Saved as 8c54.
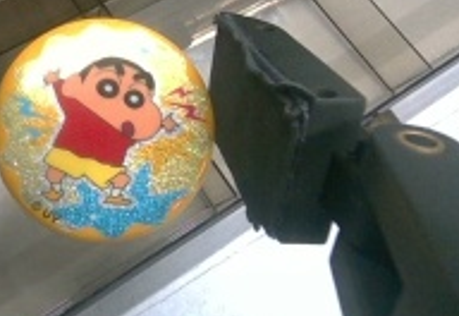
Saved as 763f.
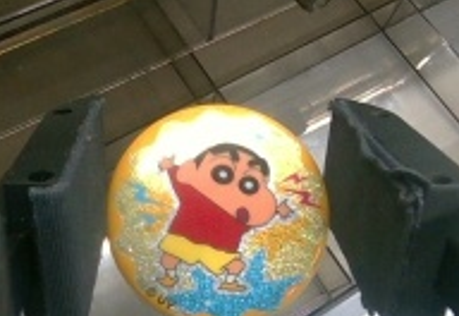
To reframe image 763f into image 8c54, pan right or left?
right
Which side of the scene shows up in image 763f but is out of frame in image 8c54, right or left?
left
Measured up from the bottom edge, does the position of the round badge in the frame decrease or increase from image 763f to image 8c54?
increase
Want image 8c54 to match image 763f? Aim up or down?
up
